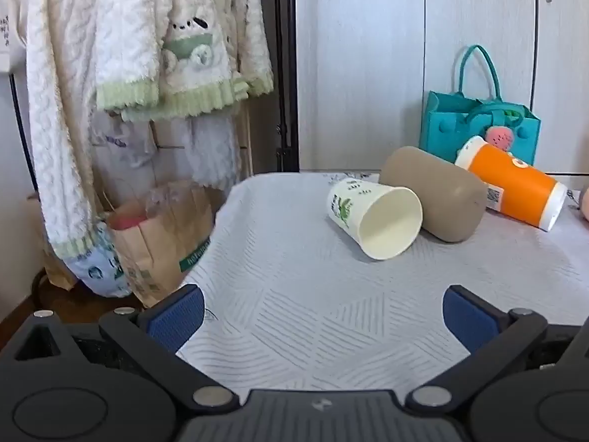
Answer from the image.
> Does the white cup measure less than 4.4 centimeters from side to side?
No.
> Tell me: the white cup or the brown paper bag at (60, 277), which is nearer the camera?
white cup
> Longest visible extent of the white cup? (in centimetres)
9.2
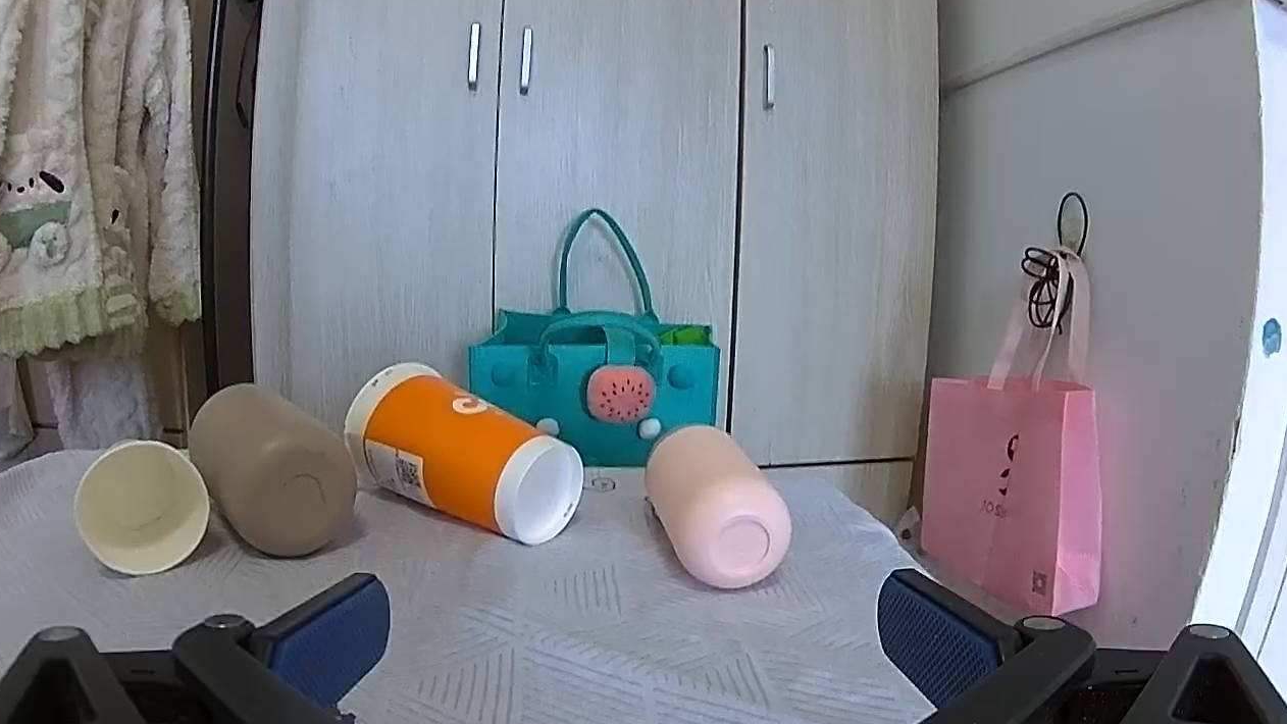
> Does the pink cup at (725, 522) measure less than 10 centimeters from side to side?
Yes.
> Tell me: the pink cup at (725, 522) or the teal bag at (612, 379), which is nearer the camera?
pink cup
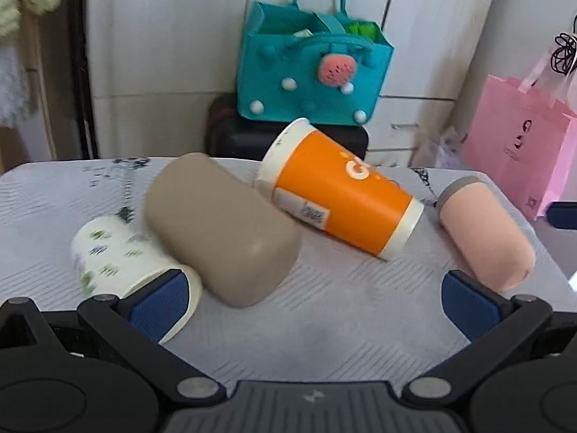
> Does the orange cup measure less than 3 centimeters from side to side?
No.
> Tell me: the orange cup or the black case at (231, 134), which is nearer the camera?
orange cup
